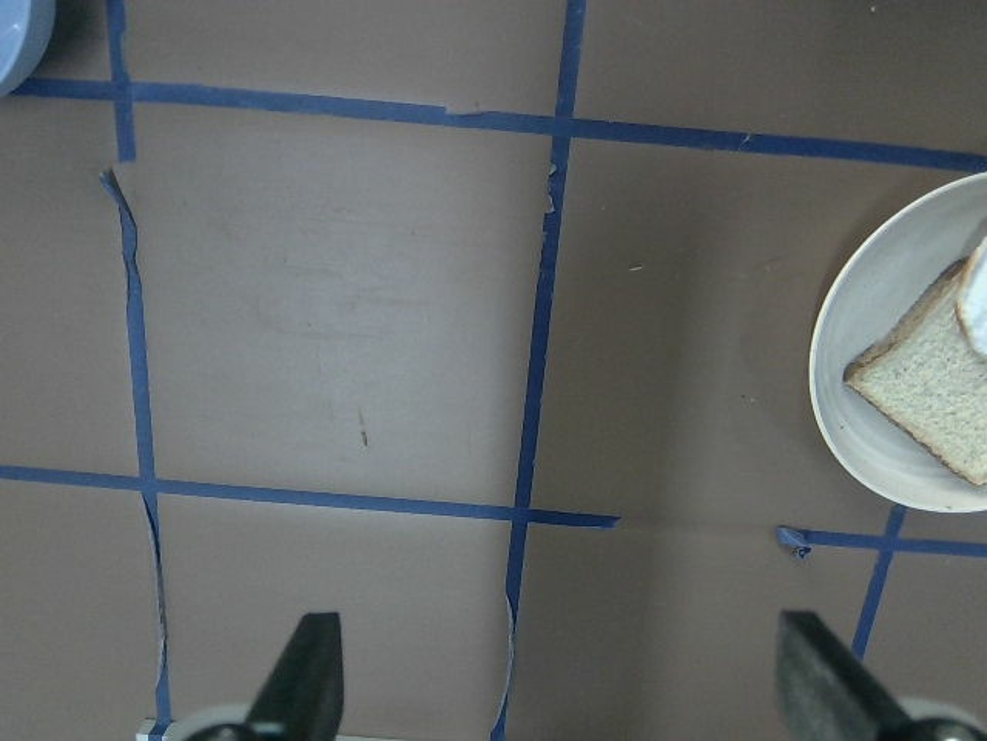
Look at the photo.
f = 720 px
> If the end effector should aim straight at the bread located at (922, 374), what in-plane move is needed? Use cm. Round it.
23 cm right, then 3 cm up
> The bread located at (922, 374): still ahead of the fingertips after they advance 34 cm in the direction they face? Answer yes or no.
no
